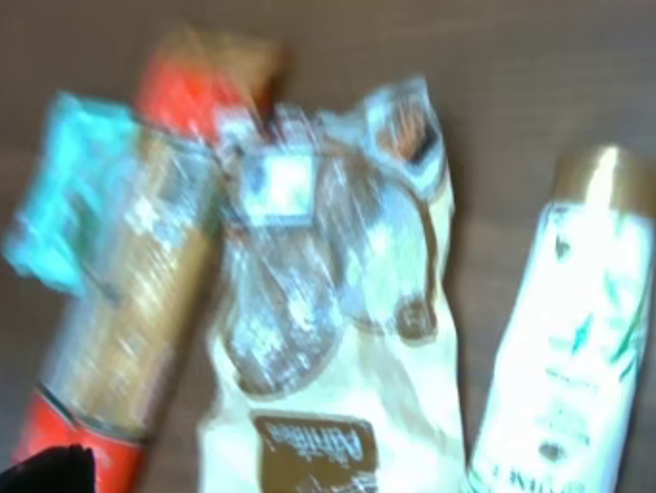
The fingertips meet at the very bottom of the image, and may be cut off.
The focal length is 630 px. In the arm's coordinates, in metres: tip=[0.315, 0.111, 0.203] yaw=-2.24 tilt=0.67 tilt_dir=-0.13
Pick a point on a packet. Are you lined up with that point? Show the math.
Packet: pixel (331, 422)
Spot straight below the gripper: (554, 390)
Gap right in the picture ~ -0.116 m
Gap up in the picture ~ -0.021 m
Picture right, in the arm's axes = (cos(yaw), sin(yaw)) = (cos(-2.24), sin(-2.24)) = (-0.620, -0.784)
Picture up, in the arm's axes = (-sin(yaw), cos(yaw)) = (0.784, -0.620)
Move = gap right * picture right + gap up * picture up = -0.116 * (-0.620, -0.784) + (-0.021) * (0.784, -0.620) = (0.055, 0.104) m
New position = tip + move = (0.315, 0.111) + (0.055, 0.104) = (0.370, 0.215) m
Length of the move = sqrt(0.055**2 + 0.104**2) = 0.118 m
Lined up (within 0.02 m)? 0.118 >= 0.02, so no
